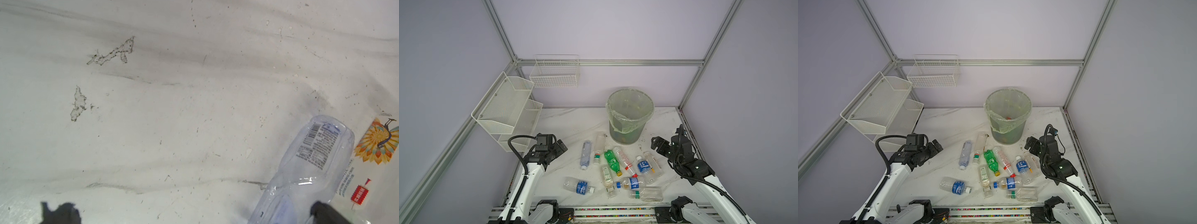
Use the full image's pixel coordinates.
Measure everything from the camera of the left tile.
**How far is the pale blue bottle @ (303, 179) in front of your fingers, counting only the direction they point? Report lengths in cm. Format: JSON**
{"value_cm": 10.1}

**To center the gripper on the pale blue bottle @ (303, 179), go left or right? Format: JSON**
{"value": "right"}

